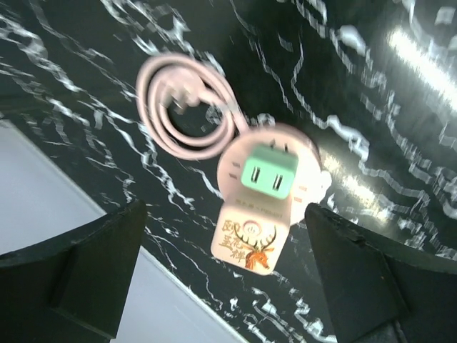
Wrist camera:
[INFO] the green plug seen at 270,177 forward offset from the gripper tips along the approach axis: 5.5cm
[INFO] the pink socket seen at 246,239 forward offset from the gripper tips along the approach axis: 2.3cm
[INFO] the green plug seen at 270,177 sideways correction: Right: 3.3cm
